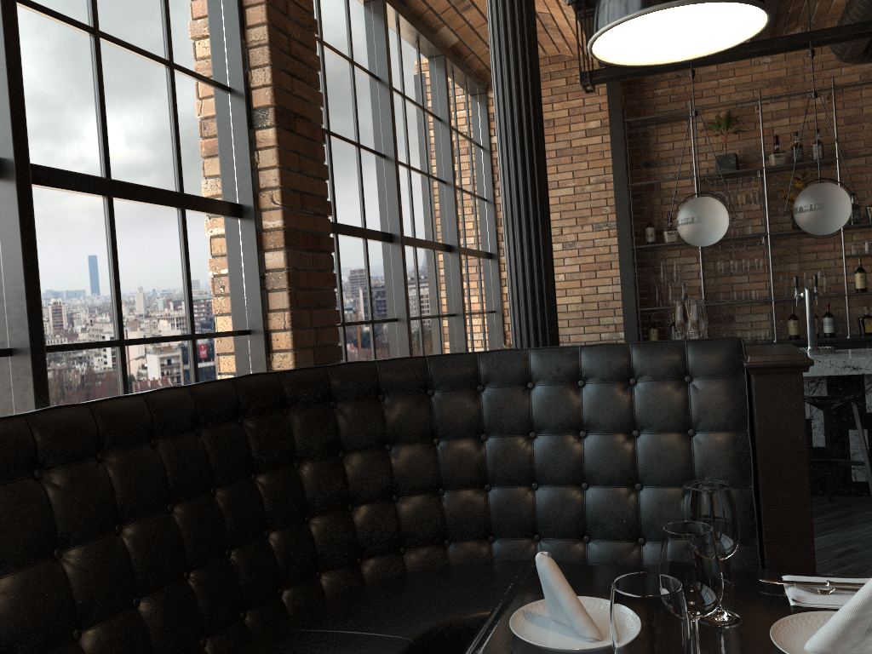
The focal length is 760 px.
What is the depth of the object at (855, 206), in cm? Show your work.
Endpoints: (856, 194), (853, 224)
Real size ≈ 25.7 cm
Apparent size = √((856 − 853)² + (224 − 194)²) = 30 px
Distance from the camera = focal length × real size ÷ apparent size = 760 × 25.7 ÷ 30 = 651.1 cm
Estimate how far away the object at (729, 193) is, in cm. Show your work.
Endpoints: (723, 180), (734, 205)
Real size ≈ 24.1 cm
Apparent size = √((734 − 723)² + (205 − 180)²) = 27 px
Distance from the camera = focal length × real size ÷ apparent size = 760 × 24.1 ÷ 27 = 678.4 cm
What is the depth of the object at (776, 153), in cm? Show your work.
Endpoints: (778, 135), (774, 166)
Real size ≈ 27.3 cm
Apparent size = √((778 − 774)² + (166 − 135)²) = 31 px
Distance from the camera = focal length × real size ÷ apparent size = 760 × 27.3 ÷ 31 = 669.3 cm
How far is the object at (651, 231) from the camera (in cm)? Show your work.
Endpoints: (649, 214), (650, 244)
Real size ≈ 27.8 cm
Apparent size = √((650 − 649)² + (244 − 214)²) = 30 px
Distance from the camera = focal length × real size ÷ apparent size = 760 × 27.8 ÷ 30 = 704.3 cm
